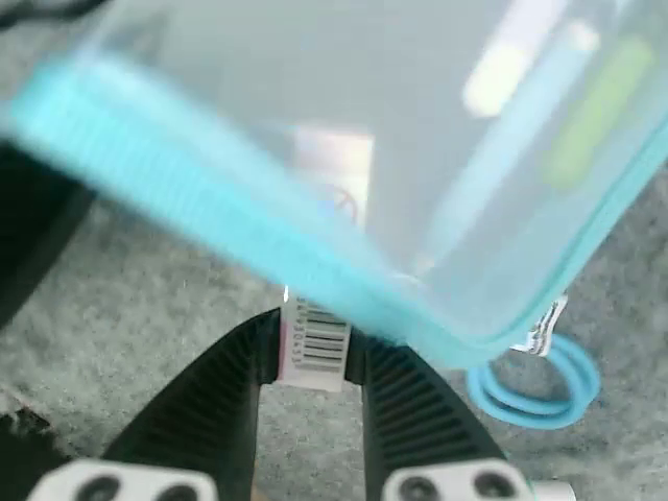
pixel (215, 276) range from camera	19.8 centimeters
pixel (433, 455) depth estimate	8.2 centimeters
distance camera to pixel (122, 354)	21.7 centimeters
